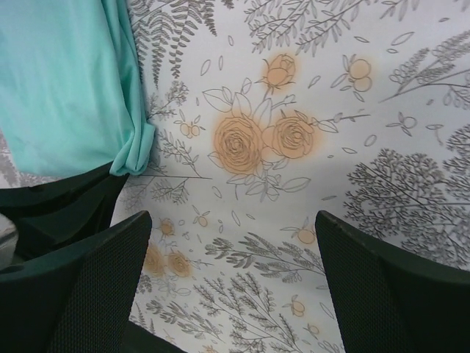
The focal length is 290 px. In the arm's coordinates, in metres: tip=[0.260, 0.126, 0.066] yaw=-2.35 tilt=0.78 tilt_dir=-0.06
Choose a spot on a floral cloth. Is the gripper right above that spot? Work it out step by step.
Floral cloth: pixel (292, 109)
Where the gripper would land: (279, 186)
Error right in the picture ≈ 0.007 m
Error up in the picture ≈ 0.050 m
Picture right, in the arm's axes = (cos(yaw), sin(yaw)) = (cos(-2.35), sin(-2.35)) = (-0.703, -0.711)
Picture up, in the arm's axes = (-sin(yaw), cos(yaw)) = (0.711, -0.703)
Move = error right × picture right + error up × picture up = 0.007 × (-0.703, -0.711) + 0.050 × (0.711, -0.703) = (0.031, -0.040) m
Target = tip + move = (0.260, 0.126) + (0.031, -0.040) = (0.291, 0.086) m
Length of the move = √(0.031² + (-0.040)²) = 0.051 m
Lined up (within 0.02 m)? 0.051 ≥ 0.02, so no
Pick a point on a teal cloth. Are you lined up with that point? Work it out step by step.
Teal cloth: pixel (72, 110)
Where the gripper would land: (279, 186)
Error right in the picture ≈ -0.186 m
Error up in the picture ≈ 0.044 m
Picture right, in the arm's axes = (cos(yaw), sin(yaw)) = (cos(-2.35), sin(-2.35)) = (-0.703, -0.711)
Picture up, in the arm's axes = (-sin(yaw), cos(yaw)) = (0.711, -0.703)
Move = error right × picture right + error up × picture up = -0.186 × (-0.703, -0.711) + 0.044 × (0.711, -0.703) = (0.162, 0.101) m
Target = tip + move = (0.260, 0.126) + (0.162, 0.101) = (0.422, 0.227) m
Length of the move = √(0.162² + 0.101²) = 0.191 m
Lined up (within 0.02 m)? 0.191 ≥ 0.02, so no
